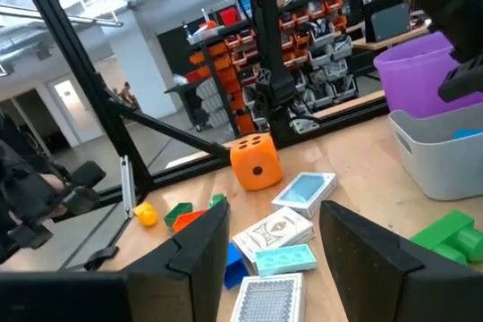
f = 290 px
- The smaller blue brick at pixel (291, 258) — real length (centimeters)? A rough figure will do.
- My estimate is 6cm.
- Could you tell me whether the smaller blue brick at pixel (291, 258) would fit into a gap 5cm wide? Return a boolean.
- true
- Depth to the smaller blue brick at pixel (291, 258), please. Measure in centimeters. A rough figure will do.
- Looks like 32cm.
